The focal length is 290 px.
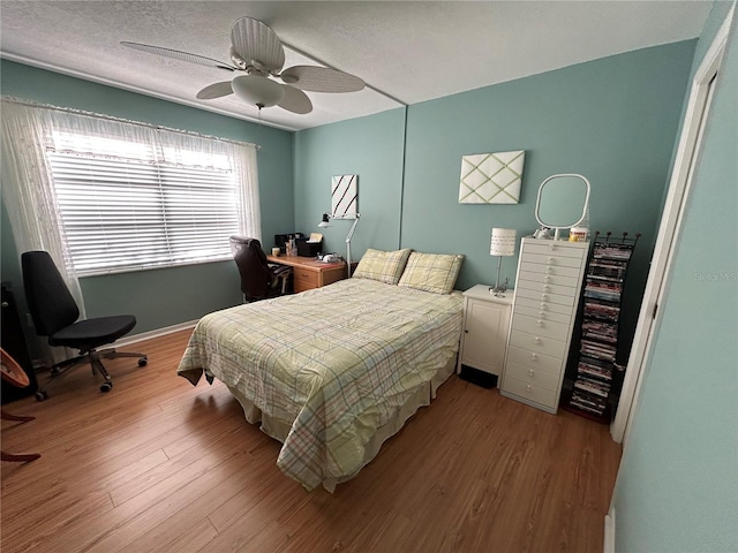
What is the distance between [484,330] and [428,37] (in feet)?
6.95

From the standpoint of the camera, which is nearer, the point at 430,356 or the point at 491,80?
the point at 430,356

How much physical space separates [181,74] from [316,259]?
87.9 inches

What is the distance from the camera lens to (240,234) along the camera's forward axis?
389cm

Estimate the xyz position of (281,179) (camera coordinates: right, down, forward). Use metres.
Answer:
(-1.26, -1.41, 4.22)

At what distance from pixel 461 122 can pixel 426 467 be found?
9.29 feet

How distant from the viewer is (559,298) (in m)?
1.99

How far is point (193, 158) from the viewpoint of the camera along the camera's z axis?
3.30m

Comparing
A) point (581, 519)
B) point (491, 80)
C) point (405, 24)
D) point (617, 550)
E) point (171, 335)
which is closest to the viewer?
point (617, 550)

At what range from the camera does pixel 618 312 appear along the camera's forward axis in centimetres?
192

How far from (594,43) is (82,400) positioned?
4.33 metres

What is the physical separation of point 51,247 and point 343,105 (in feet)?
9.79

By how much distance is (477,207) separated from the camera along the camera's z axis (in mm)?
2773

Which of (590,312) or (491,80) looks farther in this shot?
(491,80)

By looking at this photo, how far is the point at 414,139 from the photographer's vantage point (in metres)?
3.08

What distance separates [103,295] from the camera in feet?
9.48

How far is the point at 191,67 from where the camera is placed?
231 cm

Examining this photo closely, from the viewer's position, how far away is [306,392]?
143 cm

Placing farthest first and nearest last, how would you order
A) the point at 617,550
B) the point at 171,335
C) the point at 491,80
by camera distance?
the point at 171,335 → the point at 491,80 → the point at 617,550

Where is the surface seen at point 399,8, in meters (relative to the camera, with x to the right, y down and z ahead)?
(0.17, -1.48, 1.61)

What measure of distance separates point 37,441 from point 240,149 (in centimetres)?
324

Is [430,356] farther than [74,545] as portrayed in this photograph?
Yes

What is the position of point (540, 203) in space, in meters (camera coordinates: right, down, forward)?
(1.40, -0.60, 2.37)
